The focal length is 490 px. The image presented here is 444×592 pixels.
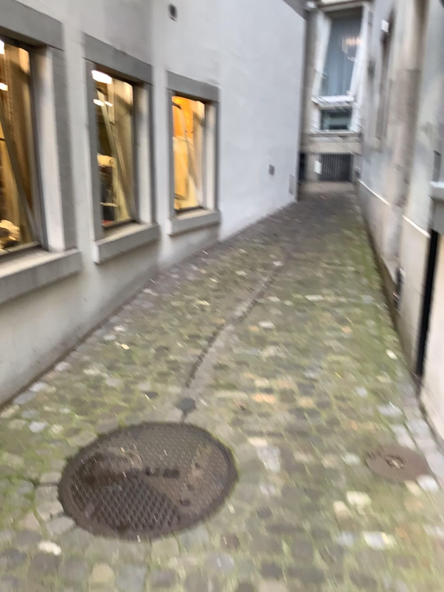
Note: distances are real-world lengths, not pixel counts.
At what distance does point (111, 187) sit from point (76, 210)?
0.70 meters

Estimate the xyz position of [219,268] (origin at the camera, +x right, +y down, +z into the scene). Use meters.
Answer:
(-0.01, -0.21, 4.93)

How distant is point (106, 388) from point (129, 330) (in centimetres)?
78

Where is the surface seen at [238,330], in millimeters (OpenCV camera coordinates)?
(123, 297, 3523)

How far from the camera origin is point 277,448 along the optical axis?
225 centimetres

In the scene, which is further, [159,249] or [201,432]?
[159,249]

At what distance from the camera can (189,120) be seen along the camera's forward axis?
15.8 feet

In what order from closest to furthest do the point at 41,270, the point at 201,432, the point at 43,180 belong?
the point at 201,432, the point at 41,270, the point at 43,180

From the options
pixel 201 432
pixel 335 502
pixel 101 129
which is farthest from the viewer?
pixel 101 129

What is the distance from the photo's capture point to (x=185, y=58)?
451 centimetres

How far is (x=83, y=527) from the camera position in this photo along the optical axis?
5.95 feet

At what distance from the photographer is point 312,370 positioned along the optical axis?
2.95 metres

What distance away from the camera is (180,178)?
475cm

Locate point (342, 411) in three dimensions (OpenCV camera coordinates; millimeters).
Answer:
(627, 632, 2525)

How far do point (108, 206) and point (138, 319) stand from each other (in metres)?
0.88

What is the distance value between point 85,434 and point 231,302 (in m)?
1.92

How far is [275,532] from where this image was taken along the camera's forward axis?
5.81ft

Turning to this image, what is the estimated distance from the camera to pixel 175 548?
1.71 m

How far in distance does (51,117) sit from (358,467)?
2.47m

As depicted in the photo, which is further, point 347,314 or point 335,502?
point 347,314

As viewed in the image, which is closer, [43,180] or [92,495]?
[92,495]

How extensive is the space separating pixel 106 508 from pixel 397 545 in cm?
108

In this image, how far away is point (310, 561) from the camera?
1644 mm
